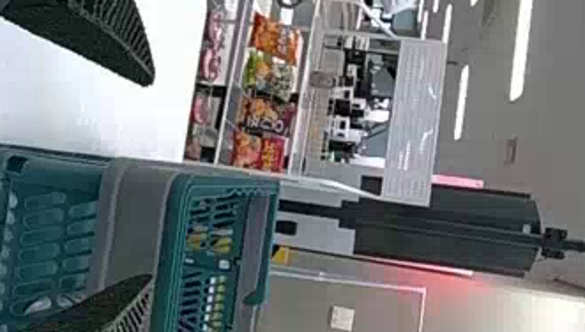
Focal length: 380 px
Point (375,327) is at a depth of 2.17 m.
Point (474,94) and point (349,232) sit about 4.10 m from each other.
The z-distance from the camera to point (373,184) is 1.65 m.
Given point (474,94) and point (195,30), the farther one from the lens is point (474,94).
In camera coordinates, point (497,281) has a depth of 2.17 m.
